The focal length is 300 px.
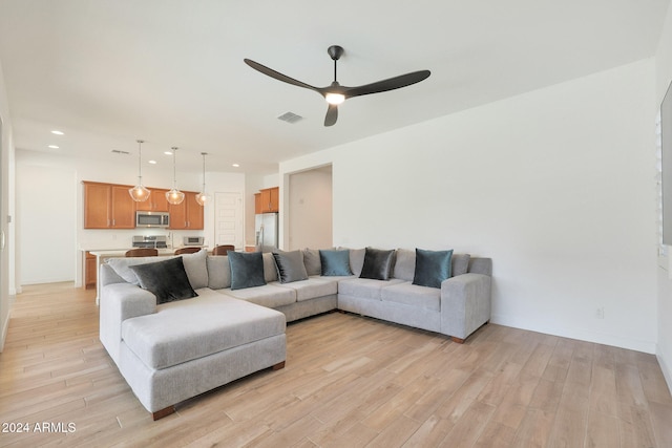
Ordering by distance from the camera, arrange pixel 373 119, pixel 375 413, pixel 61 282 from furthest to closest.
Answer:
pixel 61 282 → pixel 373 119 → pixel 375 413

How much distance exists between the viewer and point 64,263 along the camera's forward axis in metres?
6.72

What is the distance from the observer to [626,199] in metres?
2.92

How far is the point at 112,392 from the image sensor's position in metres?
2.15

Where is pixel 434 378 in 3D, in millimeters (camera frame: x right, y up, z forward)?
(771, -1213, 2363)

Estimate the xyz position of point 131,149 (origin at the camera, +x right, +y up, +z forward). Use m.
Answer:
(-3.86, 1.41, 5.68)

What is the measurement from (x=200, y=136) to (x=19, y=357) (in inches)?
139

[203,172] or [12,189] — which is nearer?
[12,189]

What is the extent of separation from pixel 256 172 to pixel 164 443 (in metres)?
7.12

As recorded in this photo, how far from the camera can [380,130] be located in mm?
4801

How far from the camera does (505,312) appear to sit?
3629 mm

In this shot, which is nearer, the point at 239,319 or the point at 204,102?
the point at 239,319

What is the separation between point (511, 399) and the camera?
2.07 meters

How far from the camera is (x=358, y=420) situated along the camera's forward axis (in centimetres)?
185

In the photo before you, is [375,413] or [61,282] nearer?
[375,413]

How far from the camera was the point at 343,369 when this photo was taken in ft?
8.20

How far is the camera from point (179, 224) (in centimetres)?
763

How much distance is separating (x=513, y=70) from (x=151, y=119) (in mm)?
4455

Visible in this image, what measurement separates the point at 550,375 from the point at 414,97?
3055mm

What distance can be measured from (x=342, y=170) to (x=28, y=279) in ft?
22.8

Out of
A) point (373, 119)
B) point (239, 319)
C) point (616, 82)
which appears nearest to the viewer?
point (239, 319)

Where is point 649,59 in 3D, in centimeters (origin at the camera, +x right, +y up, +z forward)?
(292, 154, 280)

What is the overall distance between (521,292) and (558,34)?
2595mm
